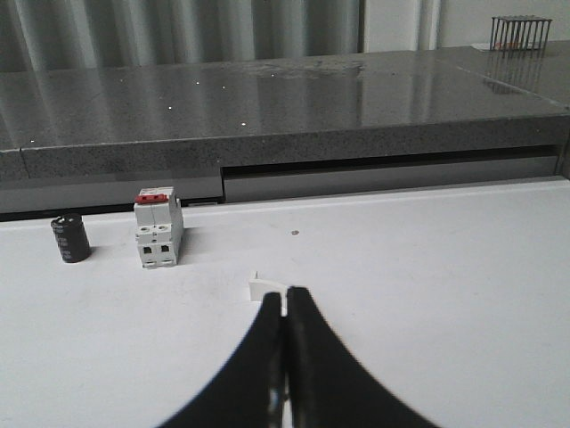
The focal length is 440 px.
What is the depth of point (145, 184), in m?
0.569
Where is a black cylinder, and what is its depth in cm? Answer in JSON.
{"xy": [68, 227], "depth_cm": 46.2}
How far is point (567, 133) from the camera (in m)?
0.569
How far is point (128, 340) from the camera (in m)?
0.370
